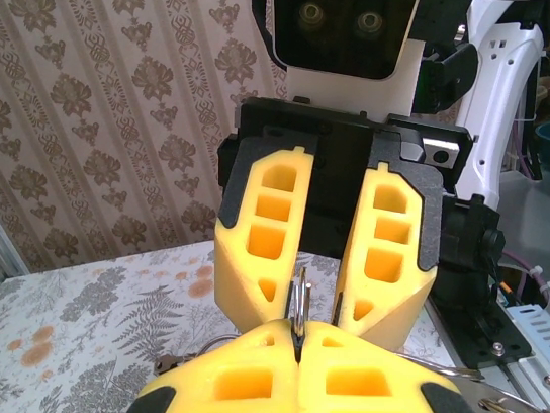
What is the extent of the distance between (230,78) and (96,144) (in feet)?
0.871

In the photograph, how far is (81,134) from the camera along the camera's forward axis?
0.692m

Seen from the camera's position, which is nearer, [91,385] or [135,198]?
[91,385]

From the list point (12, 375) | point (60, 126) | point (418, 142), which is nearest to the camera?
point (418, 142)

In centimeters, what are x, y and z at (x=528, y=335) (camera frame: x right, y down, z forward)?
(28.1, 14.3, 42.5)

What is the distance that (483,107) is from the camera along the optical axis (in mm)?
394

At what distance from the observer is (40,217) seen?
2.524 feet

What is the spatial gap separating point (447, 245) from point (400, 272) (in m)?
0.329

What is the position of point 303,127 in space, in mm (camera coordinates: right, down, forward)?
(11, -30, 150)

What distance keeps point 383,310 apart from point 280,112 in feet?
0.267

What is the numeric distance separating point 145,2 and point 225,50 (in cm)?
13.7

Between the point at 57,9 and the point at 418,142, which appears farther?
the point at 57,9

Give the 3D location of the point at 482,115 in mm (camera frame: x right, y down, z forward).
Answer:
(215, -93, 394)

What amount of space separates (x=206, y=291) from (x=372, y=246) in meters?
0.526

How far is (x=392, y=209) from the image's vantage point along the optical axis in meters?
0.130

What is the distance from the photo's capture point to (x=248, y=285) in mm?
108

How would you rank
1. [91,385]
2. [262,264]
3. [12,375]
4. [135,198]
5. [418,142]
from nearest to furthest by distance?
[262,264], [418,142], [91,385], [12,375], [135,198]

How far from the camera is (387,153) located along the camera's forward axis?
136mm

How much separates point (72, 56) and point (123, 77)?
0.082 meters

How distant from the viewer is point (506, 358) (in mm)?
400

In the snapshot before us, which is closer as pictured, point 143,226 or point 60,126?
point 60,126

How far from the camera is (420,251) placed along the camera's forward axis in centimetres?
11.4

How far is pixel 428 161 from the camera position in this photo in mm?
157
